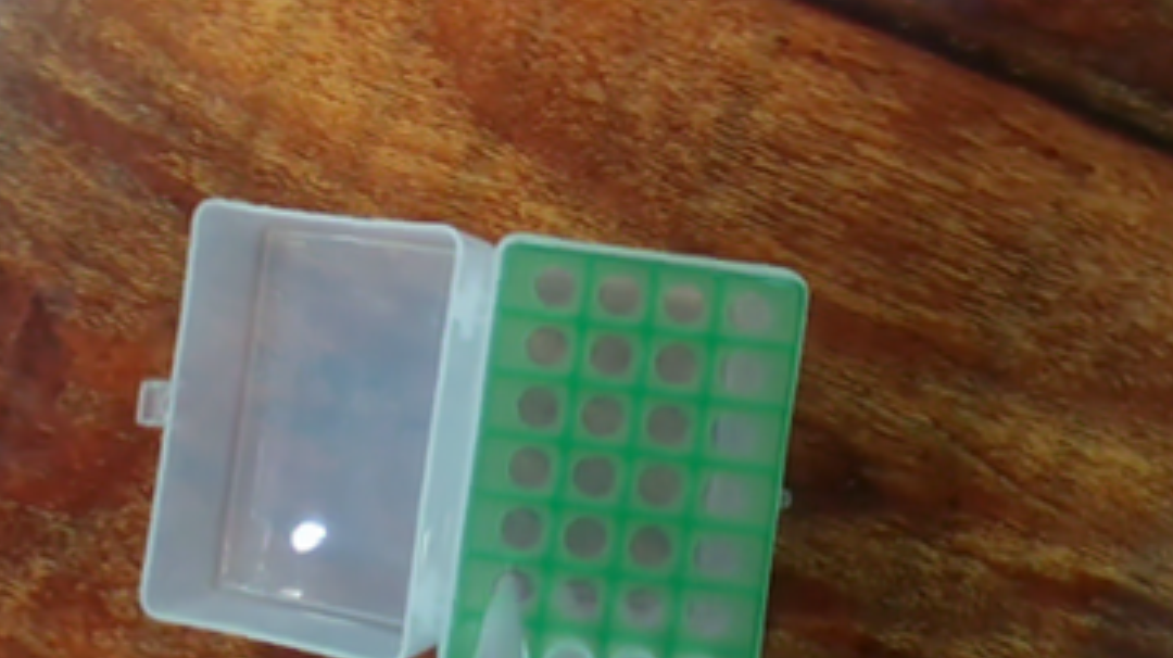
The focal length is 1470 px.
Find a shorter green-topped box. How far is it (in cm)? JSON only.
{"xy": [643, 343], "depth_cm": 39.9}
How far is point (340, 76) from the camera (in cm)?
53.4
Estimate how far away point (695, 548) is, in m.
0.397
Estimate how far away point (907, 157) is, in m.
0.537
